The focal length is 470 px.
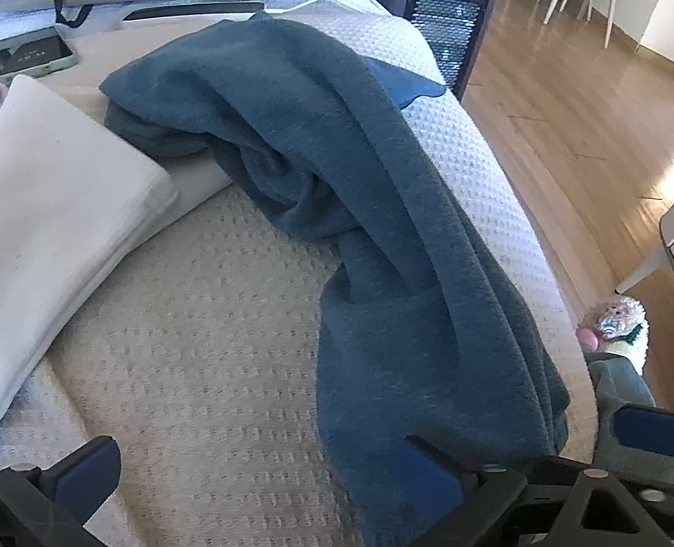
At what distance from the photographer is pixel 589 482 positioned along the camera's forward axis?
83 millimetres

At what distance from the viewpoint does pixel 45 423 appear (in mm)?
185

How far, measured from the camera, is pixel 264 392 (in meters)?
0.217

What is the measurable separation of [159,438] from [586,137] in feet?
4.617

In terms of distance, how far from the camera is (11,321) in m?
0.185

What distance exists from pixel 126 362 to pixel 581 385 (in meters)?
0.281

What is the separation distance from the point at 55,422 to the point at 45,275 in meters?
0.072

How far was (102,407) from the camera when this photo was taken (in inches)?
7.70

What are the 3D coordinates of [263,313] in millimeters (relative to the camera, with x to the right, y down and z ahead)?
(-37, 20, 235)

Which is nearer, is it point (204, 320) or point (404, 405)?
point (404, 405)

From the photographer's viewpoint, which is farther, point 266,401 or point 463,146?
point 463,146

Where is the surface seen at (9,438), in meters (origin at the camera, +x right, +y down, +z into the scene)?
(-0.157, 0.077, 0.179)

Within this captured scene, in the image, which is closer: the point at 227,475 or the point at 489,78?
the point at 227,475

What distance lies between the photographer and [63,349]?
20.3 centimetres

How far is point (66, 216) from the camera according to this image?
0.202 m

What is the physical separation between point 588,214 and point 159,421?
3.558 feet

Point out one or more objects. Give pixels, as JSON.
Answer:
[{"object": "blue garment", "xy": [398, 237]}]

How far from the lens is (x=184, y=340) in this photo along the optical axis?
220 millimetres
